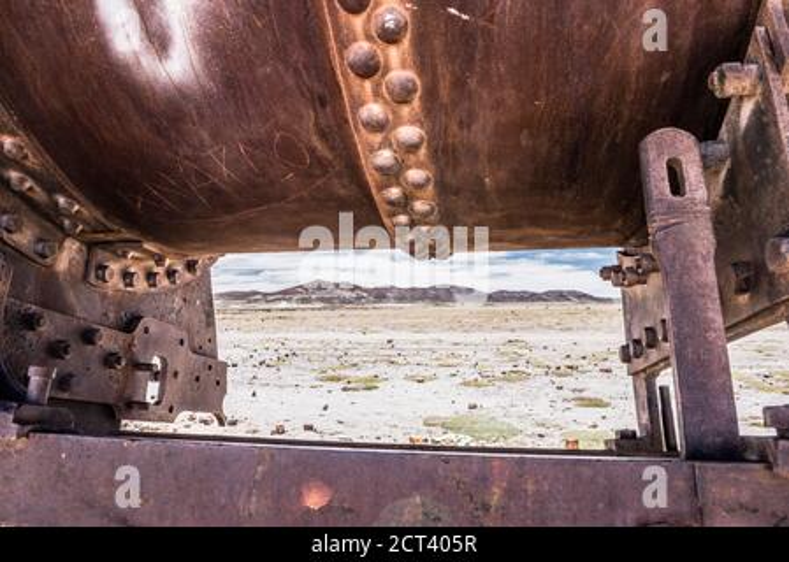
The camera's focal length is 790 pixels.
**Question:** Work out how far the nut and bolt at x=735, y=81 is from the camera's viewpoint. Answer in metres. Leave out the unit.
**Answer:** 1.270

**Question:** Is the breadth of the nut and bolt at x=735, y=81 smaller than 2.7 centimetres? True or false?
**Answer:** False

